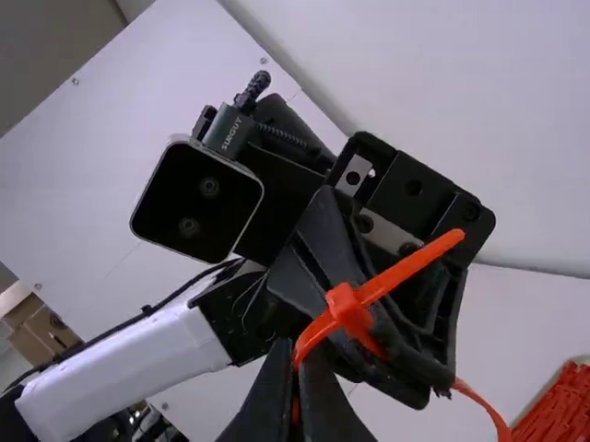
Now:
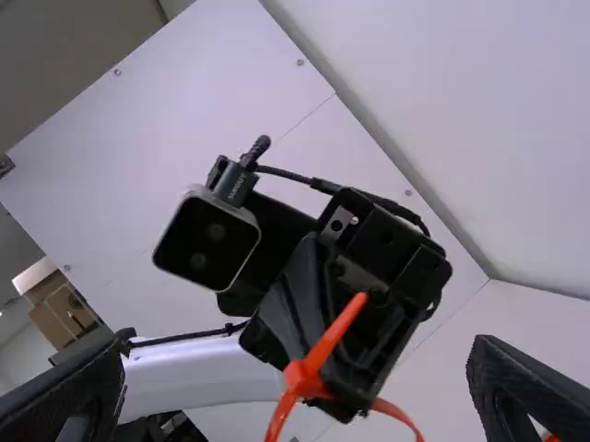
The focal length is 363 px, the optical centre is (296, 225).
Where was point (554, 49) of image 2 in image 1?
[502, 29]
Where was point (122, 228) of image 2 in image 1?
[92, 241]
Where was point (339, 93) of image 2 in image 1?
[305, 89]
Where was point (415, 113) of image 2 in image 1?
[380, 103]
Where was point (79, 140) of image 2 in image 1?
[41, 153]
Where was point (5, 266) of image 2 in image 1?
out of view
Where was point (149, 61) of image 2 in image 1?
[108, 68]
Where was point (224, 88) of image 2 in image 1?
[188, 91]
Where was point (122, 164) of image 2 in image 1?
[87, 175]
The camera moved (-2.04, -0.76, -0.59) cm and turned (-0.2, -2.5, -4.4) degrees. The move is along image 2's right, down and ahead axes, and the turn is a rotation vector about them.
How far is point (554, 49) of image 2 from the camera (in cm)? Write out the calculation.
Match in image 1: (502, 29)
Lens distortion: small
Without the rotation = (502, 29) rotated by (0.2, 2.5, 4.4) degrees = (539, 39)
Parallax in x = 539 − 554 = -15 px
Pixels from centre = 539 − 296 = 243 px
Depth = (focal length × move right − pixels from centre × move ahead) ÷ parallax = (363 × (-2.04) − 243 × (-0.59)) ÷ (-15) = (-740.52 − (-143.37)) ÷ (-15) = -597.15 ÷ (-15) = 39.8 cm
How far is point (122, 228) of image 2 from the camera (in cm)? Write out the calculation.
Match in image 1: (92, 241)
Lens distortion: small
Without the rotation = (92, 241) rotated by (0.2, 2.5, 4.4) degrees = (112, 225)
Parallax in x = 112 − 122 = -10 px
Pixels from centre = 112 − 296 = -184 px
Depth = (focal length × move right − pixels from centre × move ahead) ÷ parallax = (363 × (-2.04) − (-184) × (-0.59)) ÷ (-10) = (-740.52 − 108.56) ÷ (-10) = -849.08 ÷ (-10) = 84.9 cm
